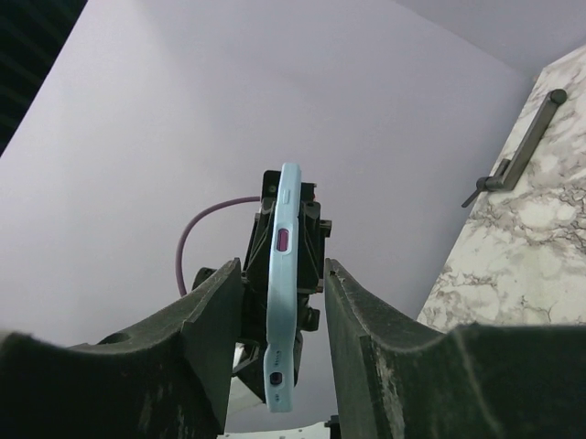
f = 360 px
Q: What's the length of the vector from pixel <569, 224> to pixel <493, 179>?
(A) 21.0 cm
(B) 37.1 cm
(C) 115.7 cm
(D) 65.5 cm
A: (A) 21.0 cm
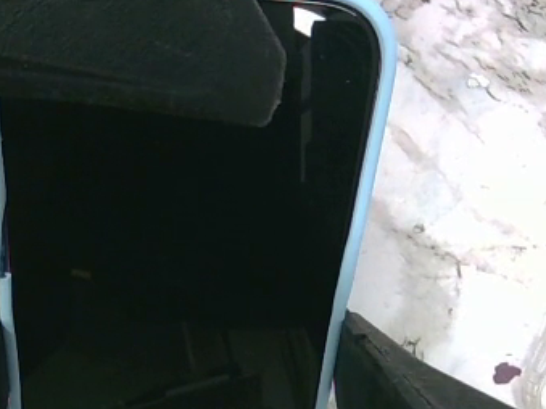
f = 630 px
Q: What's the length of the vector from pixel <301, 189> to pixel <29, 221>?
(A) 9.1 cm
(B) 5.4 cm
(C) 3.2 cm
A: (B) 5.4 cm
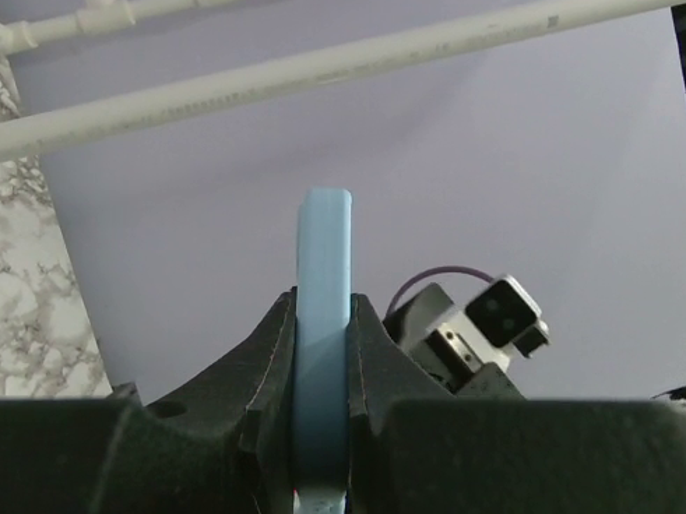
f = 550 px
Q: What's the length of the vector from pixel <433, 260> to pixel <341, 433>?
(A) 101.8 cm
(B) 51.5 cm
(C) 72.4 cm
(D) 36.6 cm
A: (C) 72.4 cm
